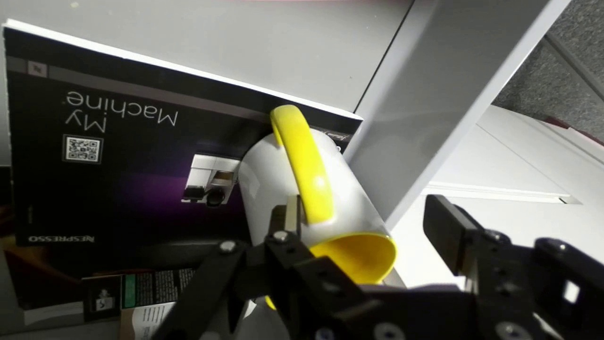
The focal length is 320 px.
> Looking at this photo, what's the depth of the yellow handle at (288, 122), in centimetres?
around 18.1 centimetres
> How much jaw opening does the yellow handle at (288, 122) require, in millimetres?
around 16 millimetres
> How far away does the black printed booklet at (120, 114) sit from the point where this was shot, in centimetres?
around 18.2 centimetres
